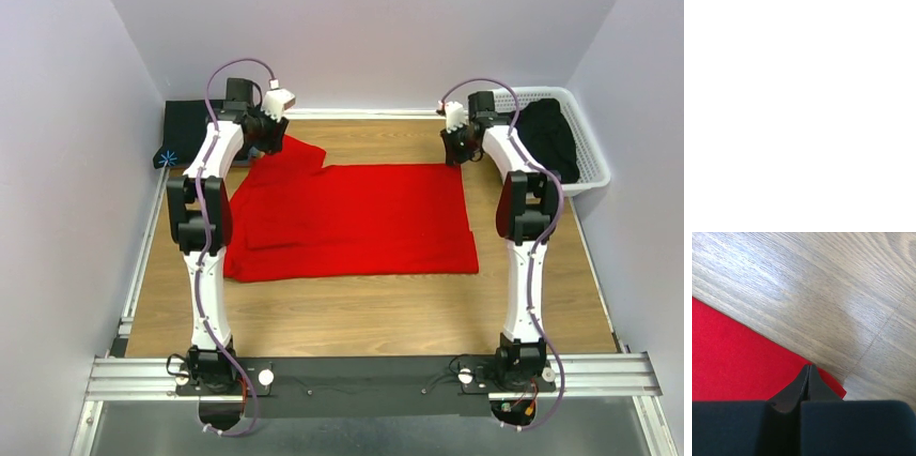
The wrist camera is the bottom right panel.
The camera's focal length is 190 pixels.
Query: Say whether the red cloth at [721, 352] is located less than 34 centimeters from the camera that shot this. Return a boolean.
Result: true
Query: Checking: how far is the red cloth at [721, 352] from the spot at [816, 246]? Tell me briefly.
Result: Best guess: 11.1 centimeters.
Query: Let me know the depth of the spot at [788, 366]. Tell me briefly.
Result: Close to 15.5 centimeters.
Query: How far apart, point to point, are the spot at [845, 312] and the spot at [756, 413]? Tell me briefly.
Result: Best guess: 12.0 centimeters.
